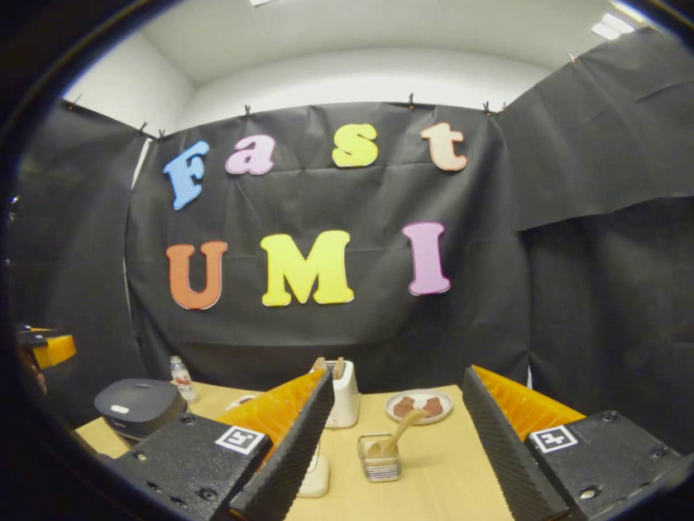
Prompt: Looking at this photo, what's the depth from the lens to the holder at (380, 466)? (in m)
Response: 0.365

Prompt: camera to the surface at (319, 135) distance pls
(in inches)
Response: 43.9

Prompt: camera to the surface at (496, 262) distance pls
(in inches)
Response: 38.8

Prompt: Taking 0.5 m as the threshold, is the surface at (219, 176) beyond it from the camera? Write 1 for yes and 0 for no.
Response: 1

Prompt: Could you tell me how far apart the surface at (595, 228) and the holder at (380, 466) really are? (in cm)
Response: 95.6

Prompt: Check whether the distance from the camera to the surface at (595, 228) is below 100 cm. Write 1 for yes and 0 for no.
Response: 1

